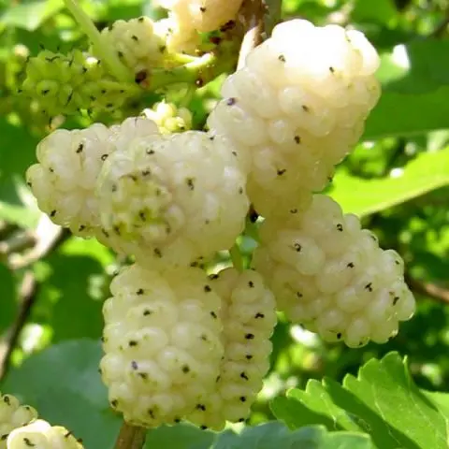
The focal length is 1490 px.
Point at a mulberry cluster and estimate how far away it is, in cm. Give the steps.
Location: (210, 210)
Edge pixels: (172, 423), (277, 26)
Size in the image = √((277 − 172)² + (423 − 26)²) = 411 px
Actual size ≈ 4.8 cm
Distance = focal length × actual size / size in the image = 1490 × 4.8 / 411 = 17.4 cm
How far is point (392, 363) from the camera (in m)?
0.221
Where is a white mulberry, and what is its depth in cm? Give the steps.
Location: (297, 108)
Edge pixels: (251, 199), (340, 27)
Size in the image = √((340 − 251)² + (199 − 27)²) = 194 px
Actual size ≈ 2.3 cm
Distance = focal length × actual size / size in the image = 1490 × 2.3 / 194 = 17.7 cm
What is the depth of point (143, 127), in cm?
17.9
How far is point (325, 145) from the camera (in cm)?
17.8
